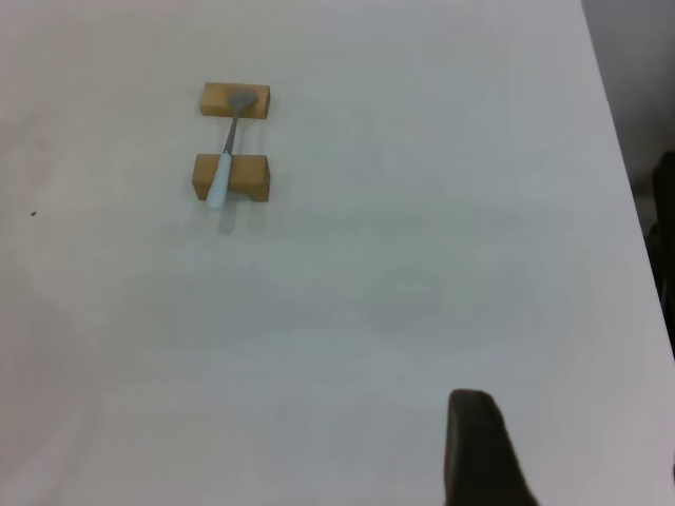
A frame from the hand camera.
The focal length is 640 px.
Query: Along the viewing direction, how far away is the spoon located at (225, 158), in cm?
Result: approximately 54.0 cm
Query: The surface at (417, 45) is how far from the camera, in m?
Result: approximately 0.641 m
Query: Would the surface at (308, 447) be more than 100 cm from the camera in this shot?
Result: no
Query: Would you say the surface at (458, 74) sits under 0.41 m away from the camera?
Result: no
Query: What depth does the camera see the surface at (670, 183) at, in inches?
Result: approximately 42.2 in
